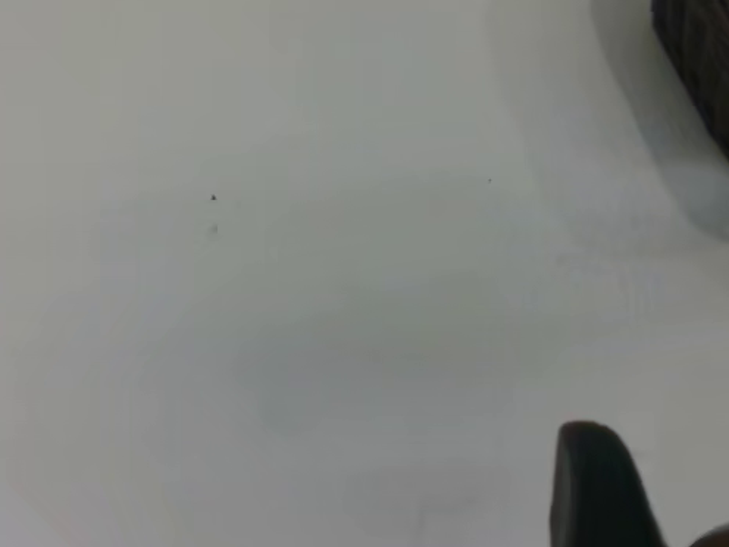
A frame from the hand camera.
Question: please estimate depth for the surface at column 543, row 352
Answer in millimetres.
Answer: It's about 451mm away.

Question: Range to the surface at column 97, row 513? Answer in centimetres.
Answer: Roughly 42.6cm from the viewpoint.

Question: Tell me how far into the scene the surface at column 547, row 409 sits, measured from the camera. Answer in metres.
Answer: The surface at column 547, row 409 sits about 0.437m away.

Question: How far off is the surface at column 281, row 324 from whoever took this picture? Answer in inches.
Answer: Estimated at 18.3in.

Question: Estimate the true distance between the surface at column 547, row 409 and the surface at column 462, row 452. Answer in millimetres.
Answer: Approximately 47mm.

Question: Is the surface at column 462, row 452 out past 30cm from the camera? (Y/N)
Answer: Y

